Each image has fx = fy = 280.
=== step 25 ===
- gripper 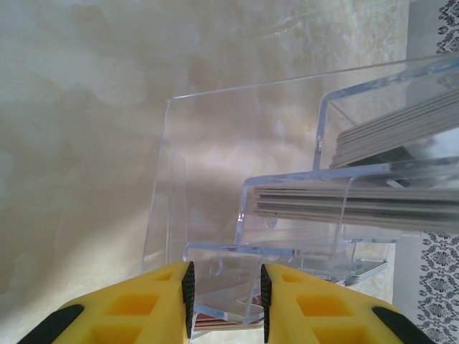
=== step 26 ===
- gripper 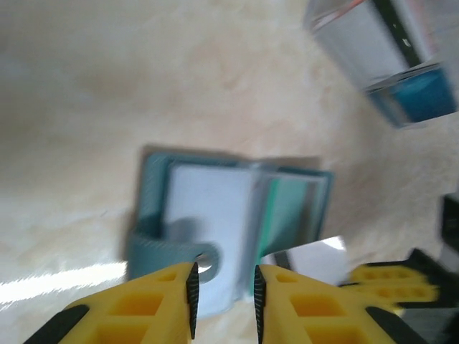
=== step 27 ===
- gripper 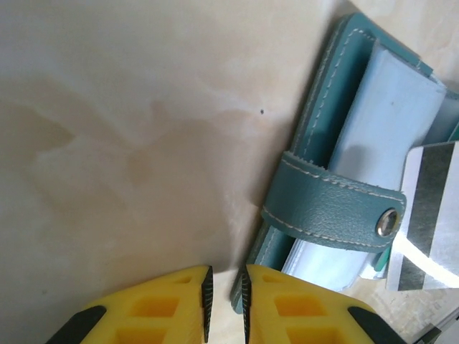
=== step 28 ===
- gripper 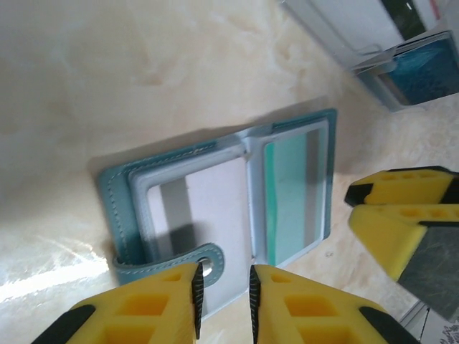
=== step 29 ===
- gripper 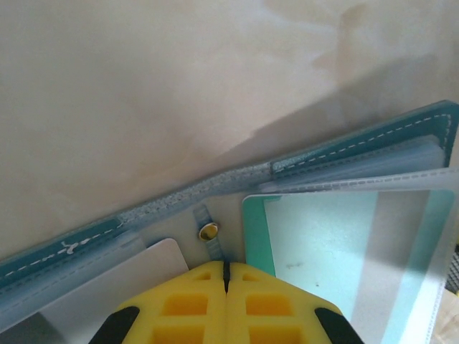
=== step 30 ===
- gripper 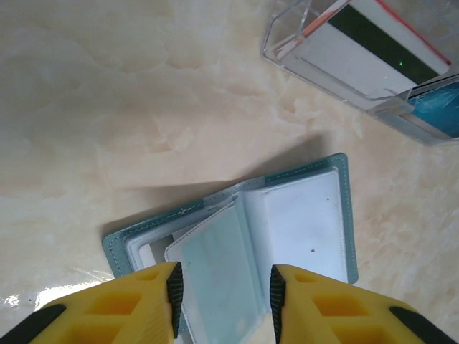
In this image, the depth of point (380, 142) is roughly 0.23 m.
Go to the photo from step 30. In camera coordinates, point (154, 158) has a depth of 0.15 m.
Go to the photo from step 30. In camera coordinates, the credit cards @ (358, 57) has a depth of 0.16 m.
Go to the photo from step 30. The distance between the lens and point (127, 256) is 0.14 m.
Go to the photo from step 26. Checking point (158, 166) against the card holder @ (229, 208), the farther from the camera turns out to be the card holder @ (229, 208).
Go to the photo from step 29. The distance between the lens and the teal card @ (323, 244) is 0.09 m.
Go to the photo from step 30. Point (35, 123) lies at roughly 0.13 m from the camera.
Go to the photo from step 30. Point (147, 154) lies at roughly 0.15 m from the camera.
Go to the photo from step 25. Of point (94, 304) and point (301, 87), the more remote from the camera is point (301, 87).
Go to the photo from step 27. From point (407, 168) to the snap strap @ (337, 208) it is 0.06 m.
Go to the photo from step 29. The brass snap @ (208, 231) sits 0.08 m from the camera.
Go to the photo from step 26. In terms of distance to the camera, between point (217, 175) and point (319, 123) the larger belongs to point (319, 123).
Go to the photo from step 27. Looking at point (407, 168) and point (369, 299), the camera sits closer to point (407, 168).
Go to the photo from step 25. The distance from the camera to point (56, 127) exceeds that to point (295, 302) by 0.02 m.
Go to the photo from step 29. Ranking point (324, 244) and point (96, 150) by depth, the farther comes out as point (324, 244).
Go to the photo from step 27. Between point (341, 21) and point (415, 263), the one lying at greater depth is point (415, 263).
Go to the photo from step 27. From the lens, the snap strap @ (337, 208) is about 0.08 m away.
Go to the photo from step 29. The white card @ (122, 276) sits 0.08 m from the camera.
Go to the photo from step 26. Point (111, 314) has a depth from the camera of 0.06 m.
